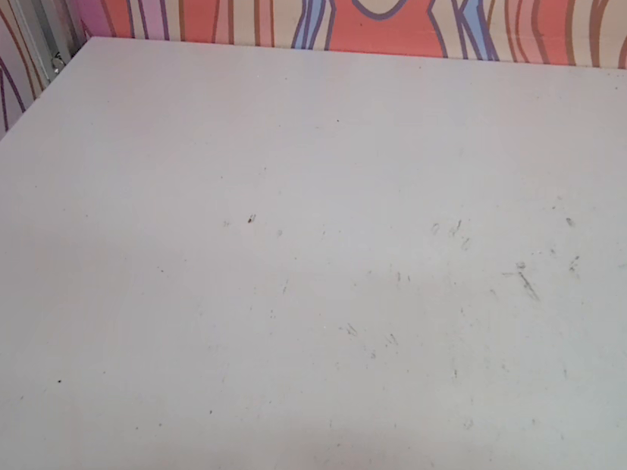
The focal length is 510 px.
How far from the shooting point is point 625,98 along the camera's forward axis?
0.356 m

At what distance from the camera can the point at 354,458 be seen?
177mm

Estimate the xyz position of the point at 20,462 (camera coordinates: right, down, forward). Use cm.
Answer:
(-10.8, 7.8, 17.6)

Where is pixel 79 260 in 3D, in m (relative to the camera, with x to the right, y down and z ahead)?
(-0.116, 0.013, 0.250)

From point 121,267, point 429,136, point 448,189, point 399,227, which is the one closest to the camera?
point 121,267

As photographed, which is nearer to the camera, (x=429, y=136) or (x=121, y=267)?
(x=121, y=267)

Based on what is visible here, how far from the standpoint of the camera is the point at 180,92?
0.363 meters

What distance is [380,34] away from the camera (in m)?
0.431

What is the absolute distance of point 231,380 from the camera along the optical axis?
0.660ft

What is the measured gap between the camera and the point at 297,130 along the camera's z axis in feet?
1.086

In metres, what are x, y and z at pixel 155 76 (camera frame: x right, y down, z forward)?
(-0.113, -0.103, 0.376)

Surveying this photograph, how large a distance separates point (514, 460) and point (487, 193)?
14.8 centimetres

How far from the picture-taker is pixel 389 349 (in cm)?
21.3

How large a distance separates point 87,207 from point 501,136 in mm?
247

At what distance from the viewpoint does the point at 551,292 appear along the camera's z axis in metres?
0.235

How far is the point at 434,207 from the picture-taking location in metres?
0.279

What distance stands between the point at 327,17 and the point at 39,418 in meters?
0.350

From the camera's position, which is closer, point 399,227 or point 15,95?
point 399,227

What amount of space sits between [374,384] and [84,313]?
5.24 inches

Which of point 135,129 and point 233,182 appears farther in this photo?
point 135,129

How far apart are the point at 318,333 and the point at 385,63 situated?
236 millimetres

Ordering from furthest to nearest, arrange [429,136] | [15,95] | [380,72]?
[15,95]
[380,72]
[429,136]

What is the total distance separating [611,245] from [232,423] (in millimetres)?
203
